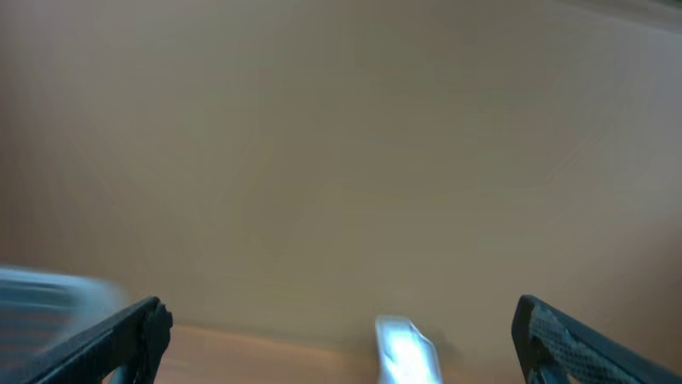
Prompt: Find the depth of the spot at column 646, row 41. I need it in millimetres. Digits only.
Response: 545

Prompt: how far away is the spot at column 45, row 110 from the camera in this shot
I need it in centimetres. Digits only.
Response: 57.6

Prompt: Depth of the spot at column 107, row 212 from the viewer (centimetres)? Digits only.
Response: 64.7

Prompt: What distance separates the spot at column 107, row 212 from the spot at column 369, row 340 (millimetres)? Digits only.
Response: 593

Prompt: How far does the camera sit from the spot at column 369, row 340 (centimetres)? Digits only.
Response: 76.3

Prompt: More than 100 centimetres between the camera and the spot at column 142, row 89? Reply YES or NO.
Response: NO

